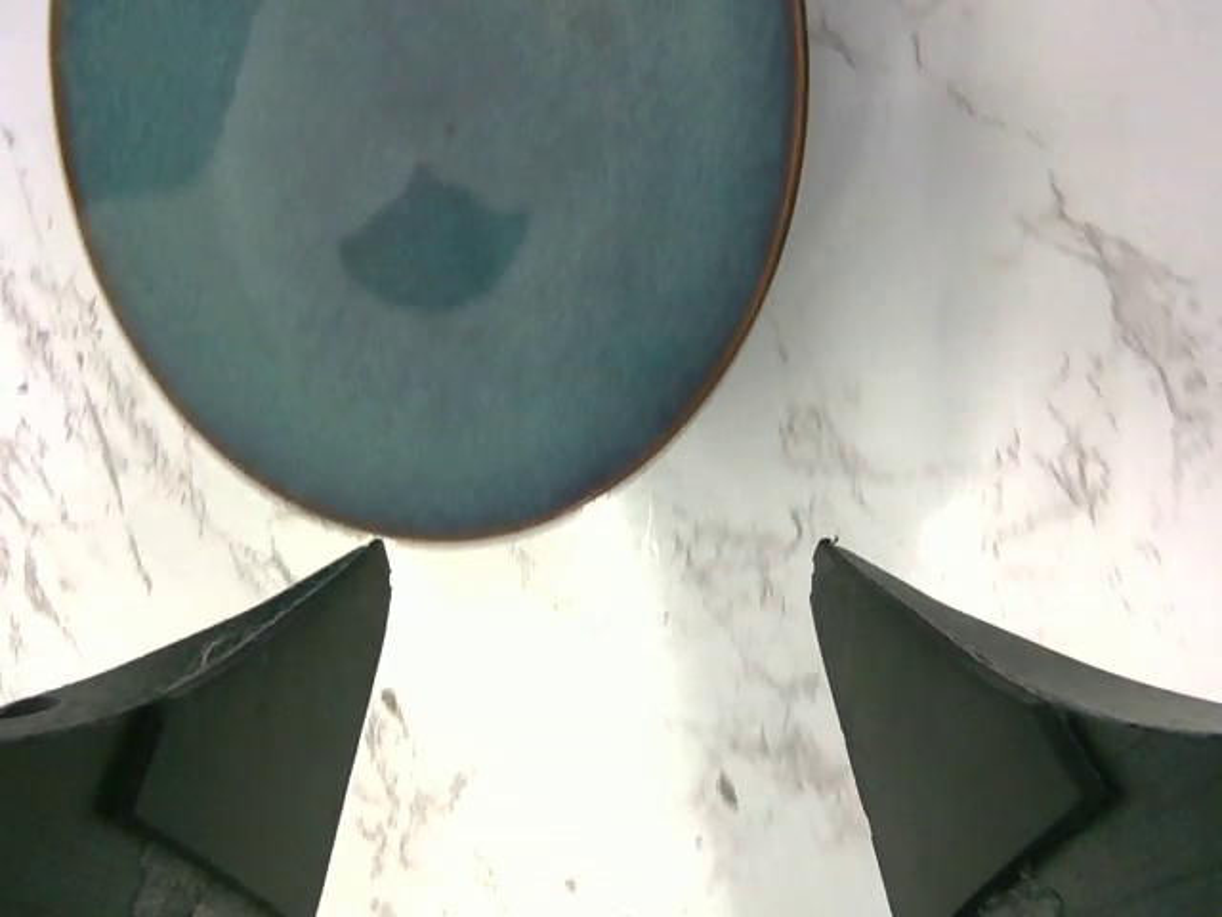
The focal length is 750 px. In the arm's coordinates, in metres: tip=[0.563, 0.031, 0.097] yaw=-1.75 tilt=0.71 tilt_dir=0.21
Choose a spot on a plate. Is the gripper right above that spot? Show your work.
Plate: at (419, 249)
Where the gripper would land: (682, 474)
Gap right in the image ≈ -0.074 m
Gap up in the image ≈ 0.066 m
Image right, in the arm's axes = (cos(yaw), sin(yaw)) = (cos(-1.75), sin(-1.75)) = (-0.178, -0.984)
Image up, in the arm's axes = (-sin(yaw), cos(yaw)) = (0.984, -0.178)
Move = gap right · image right + gap up · image up = -0.074 · (-0.178, -0.984) + 0.066 · (0.984, -0.178) = (0.078, 0.061) m
Target = tip + move = (0.563, 0.031) + (0.078, 0.061) = (0.641, 0.092) m
Distance to move = √(0.078² + 0.061²) = 0.099 m
Lined up (within 0.02 m)? 0.099 ≥ 0.02, so no
